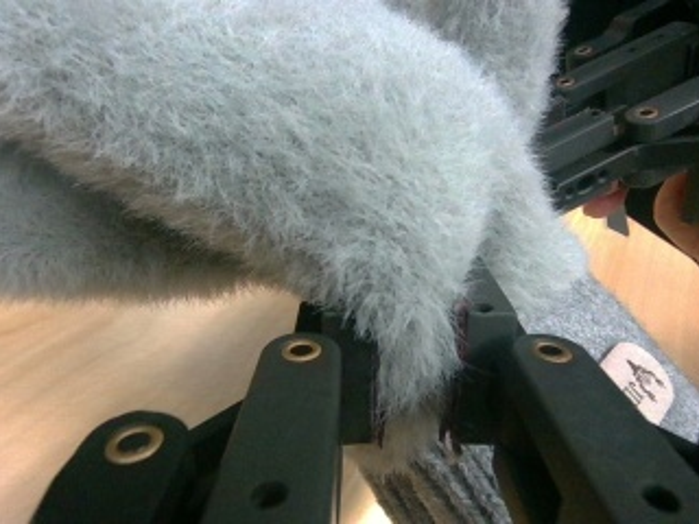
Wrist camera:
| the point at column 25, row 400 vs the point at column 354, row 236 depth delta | 0.123m |
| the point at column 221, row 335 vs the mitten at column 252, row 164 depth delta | 0.170m |
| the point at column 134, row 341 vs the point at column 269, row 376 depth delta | 0.165m |
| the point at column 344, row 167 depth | 0.080m |
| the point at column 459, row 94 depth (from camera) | 0.088m |
